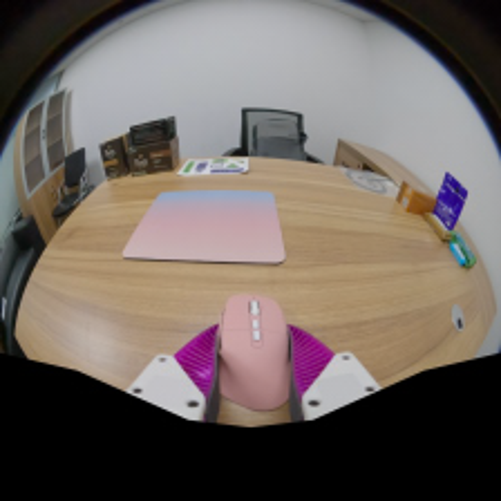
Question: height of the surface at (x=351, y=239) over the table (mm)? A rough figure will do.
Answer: 0 mm

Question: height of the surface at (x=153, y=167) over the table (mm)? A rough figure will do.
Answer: 22 mm

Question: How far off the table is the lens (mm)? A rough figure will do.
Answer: 207 mm

